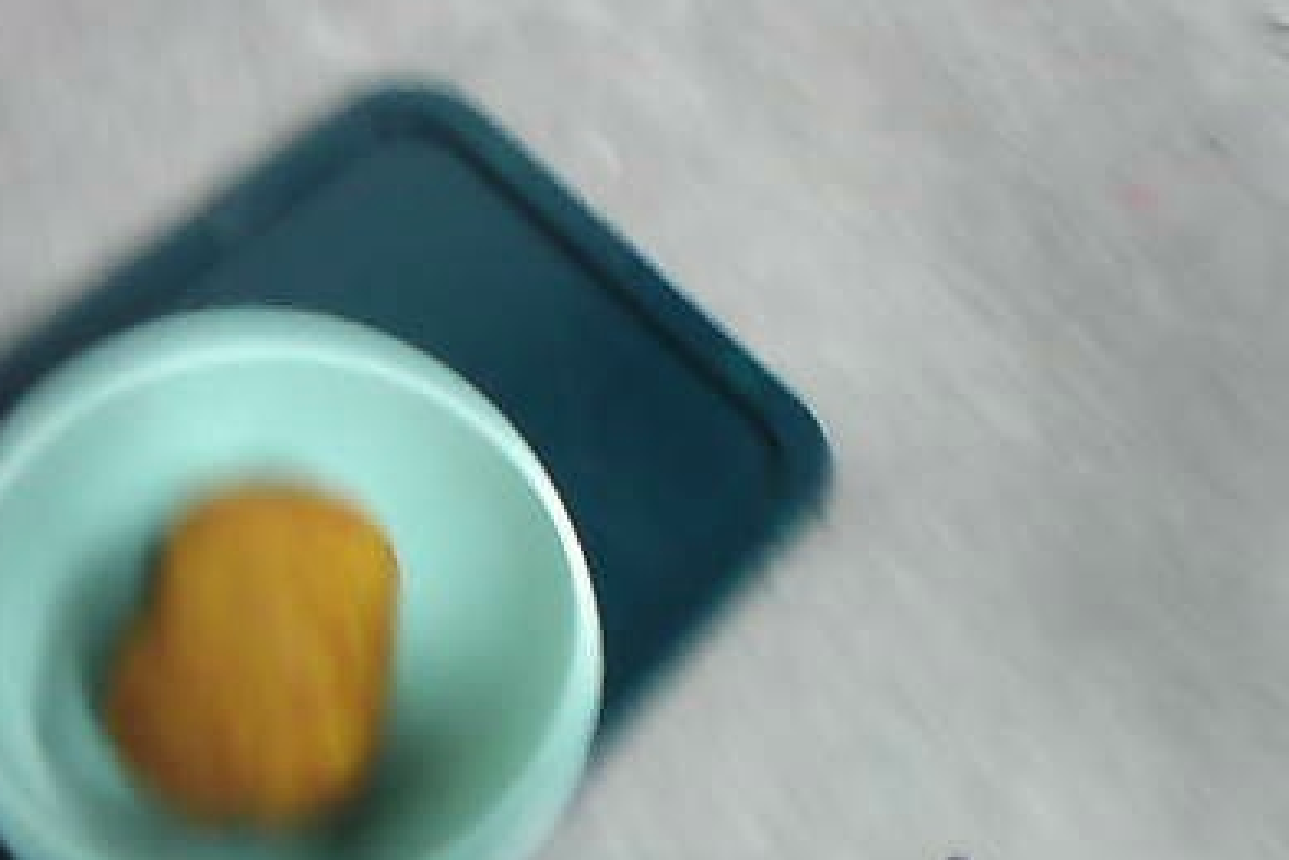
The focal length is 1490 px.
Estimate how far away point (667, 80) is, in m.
0.425
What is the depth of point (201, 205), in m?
0.377
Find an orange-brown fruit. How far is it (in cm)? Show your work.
Location: (264, 654)
Edges: (222, 826), (282, 484)
Size in the image = sqrt((282 - 222)^2 + (826 - 484)^2) = 347 px
Physical size ≈ 7.3 cm
Depth = focal length * physical size / size in the image = 1490 * 7.3 / 347 = 31.3 cm
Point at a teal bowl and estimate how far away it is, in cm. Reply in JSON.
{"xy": [496, 589], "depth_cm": 31.7}
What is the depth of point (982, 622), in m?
0.379
